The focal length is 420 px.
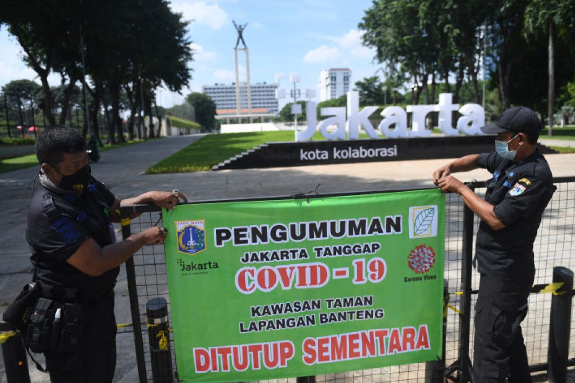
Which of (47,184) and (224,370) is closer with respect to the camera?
(47,184)

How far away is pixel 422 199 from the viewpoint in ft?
8.77

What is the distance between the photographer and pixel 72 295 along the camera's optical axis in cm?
211

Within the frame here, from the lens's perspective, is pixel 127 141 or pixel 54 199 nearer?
pixel 54 199

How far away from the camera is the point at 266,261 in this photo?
2.57 meters

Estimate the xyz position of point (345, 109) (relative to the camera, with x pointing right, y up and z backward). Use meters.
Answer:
(2.53, 3.58, -18.29)

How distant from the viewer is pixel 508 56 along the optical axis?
119 feet

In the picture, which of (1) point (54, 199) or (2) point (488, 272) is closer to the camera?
(1) point (54, 199)

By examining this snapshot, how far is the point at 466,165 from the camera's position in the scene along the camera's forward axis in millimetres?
2958

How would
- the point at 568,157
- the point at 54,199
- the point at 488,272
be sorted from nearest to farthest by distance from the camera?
the point at 54,199
the point at 488,272
the point at 568,157

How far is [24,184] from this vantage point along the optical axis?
15106 millimetres

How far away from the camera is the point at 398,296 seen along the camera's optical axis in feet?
8.94

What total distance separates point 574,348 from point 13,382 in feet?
14.1

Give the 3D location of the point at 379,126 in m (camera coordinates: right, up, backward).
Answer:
(4.20, 2.98, -19.13)

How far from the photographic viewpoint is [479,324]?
2.60 meters

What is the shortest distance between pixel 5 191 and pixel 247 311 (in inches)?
550

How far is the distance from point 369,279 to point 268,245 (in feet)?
2.29

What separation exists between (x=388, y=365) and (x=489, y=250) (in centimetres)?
100

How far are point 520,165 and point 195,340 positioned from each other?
2.24 metres

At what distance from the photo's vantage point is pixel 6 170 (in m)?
19.9

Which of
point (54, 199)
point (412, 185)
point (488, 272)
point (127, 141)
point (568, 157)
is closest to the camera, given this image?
point (54, 199)

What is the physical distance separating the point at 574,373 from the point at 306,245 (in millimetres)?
2429

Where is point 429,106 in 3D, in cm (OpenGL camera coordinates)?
(654, 391, -1937)
